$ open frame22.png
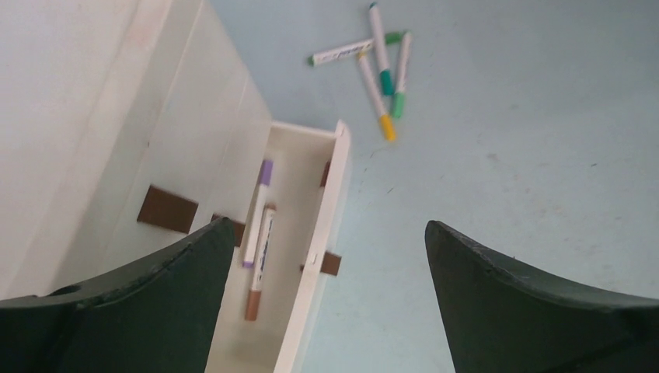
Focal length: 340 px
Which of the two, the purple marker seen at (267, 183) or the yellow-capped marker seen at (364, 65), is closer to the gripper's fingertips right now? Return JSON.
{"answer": "purple marker"}
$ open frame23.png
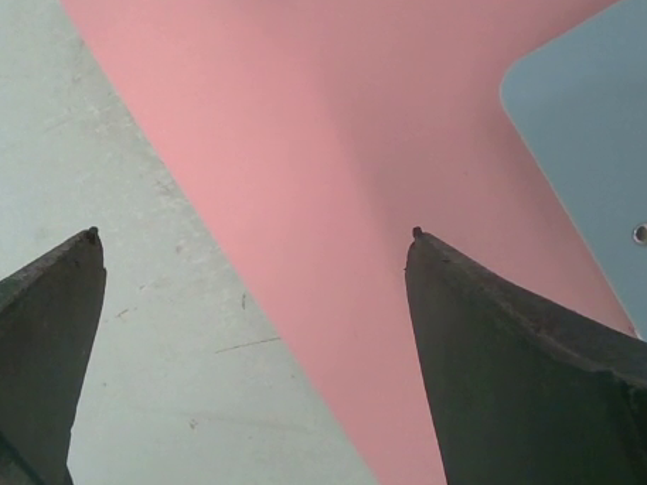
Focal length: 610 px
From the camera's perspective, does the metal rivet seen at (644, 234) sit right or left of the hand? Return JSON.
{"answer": "right"}
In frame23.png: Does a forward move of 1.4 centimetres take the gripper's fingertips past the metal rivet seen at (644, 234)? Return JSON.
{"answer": false}
